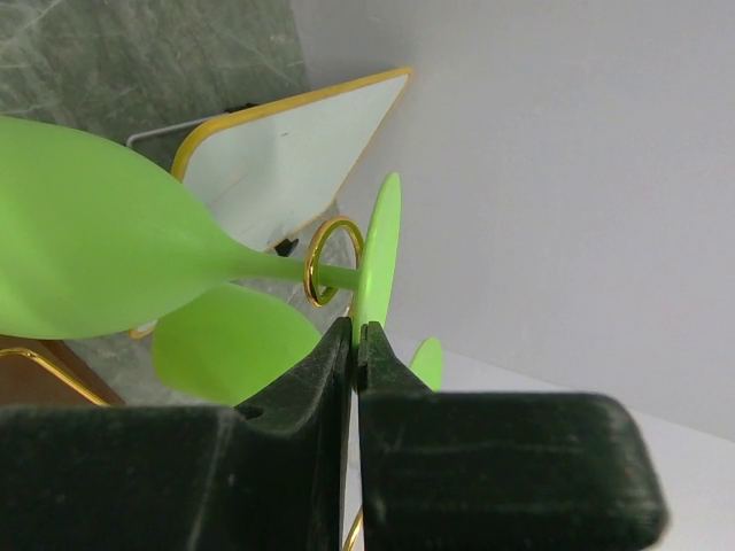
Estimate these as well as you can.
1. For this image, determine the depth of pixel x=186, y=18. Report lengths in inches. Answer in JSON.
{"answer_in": 14}
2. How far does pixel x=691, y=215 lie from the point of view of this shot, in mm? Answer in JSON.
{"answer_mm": 426}
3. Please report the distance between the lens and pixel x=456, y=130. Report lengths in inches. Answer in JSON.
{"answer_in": 19}
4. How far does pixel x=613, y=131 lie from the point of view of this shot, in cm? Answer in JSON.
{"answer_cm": 41}
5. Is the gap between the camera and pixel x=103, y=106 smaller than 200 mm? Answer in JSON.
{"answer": false}
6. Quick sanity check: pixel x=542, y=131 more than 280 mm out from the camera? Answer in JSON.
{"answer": true}
